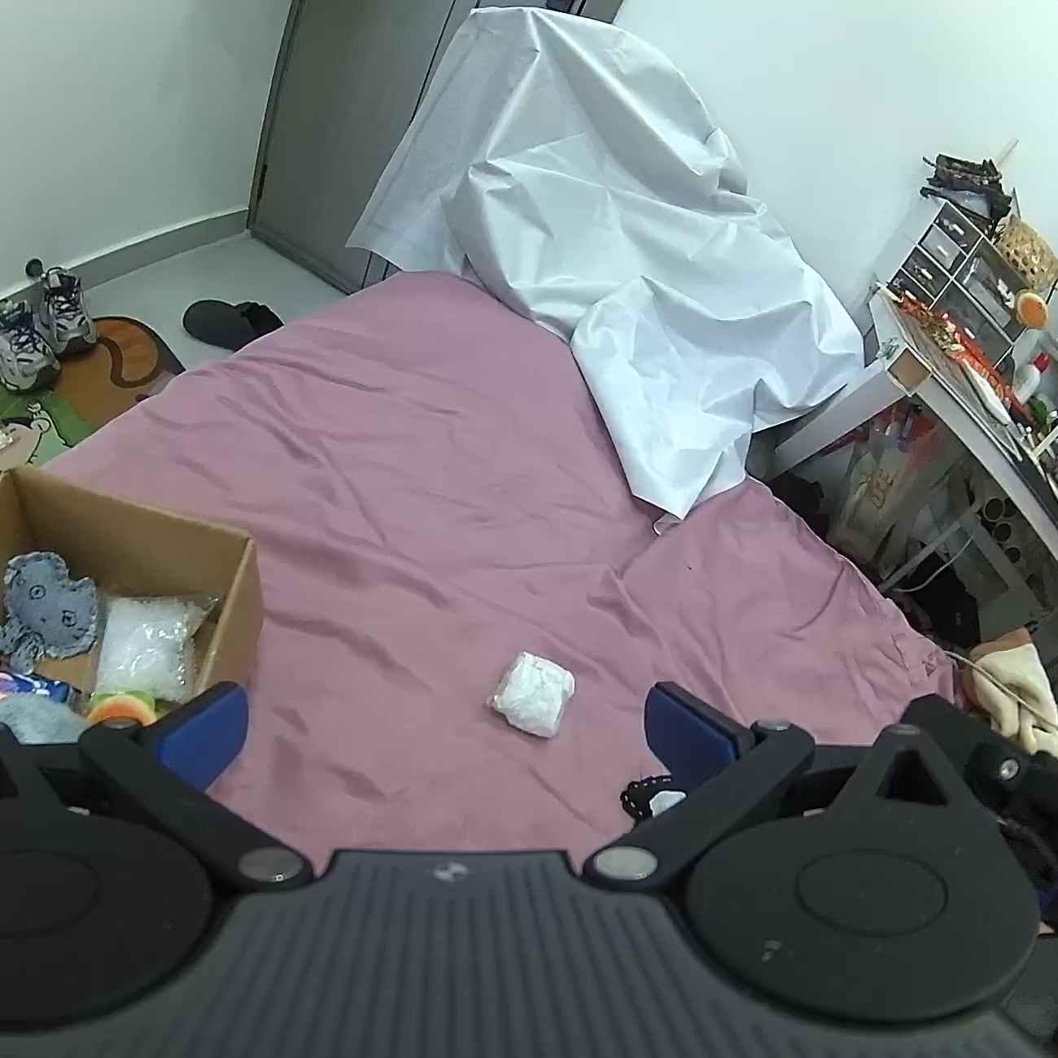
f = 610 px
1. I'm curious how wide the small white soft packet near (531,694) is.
4 centimetres
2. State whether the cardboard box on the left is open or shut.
Open
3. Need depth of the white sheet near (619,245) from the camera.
68 centimetres
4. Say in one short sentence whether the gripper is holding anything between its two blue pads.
No, there is nothing held between the blue pads.
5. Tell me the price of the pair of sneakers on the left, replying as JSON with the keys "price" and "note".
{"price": null, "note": "The photo doesn't show what the sneakers cost."}
